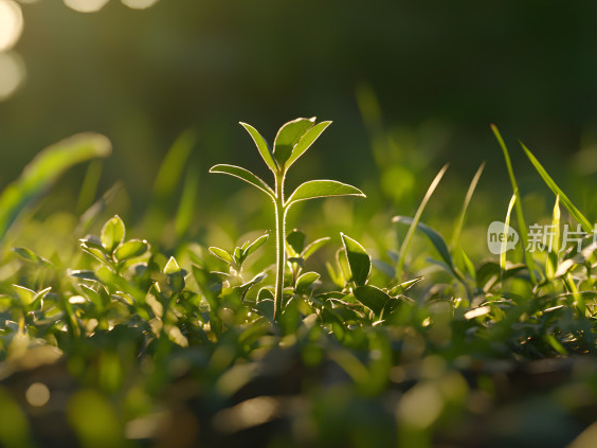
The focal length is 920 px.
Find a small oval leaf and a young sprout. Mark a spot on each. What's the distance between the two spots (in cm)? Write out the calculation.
Small oval leaf: at (323, 191), depth ≈ 29.7 cm
Young sprout: at (278, 166), depth ≈ 29.8 cm
Difference across the image ≈ 1.6 cm
Depth difference = 29.8 − 29.7 = 0.1 cm
Straight-line distance = √(difference across the image² + depth difference²) = √(1.6² + 0.1²) = 1.6 cm
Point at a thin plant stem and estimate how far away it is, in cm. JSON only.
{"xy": [279, 243], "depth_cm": 29.6}
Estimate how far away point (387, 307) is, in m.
0.30
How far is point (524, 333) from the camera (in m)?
0.29
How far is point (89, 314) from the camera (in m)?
0.31
